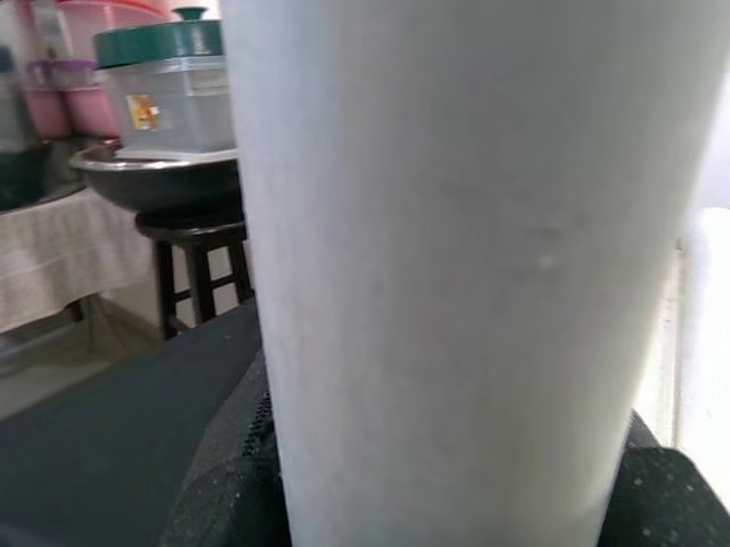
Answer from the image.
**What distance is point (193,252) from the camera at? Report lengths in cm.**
74.4

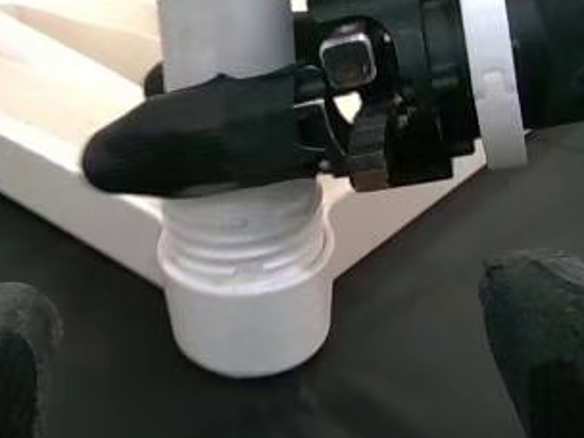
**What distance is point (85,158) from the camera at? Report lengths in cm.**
22.1

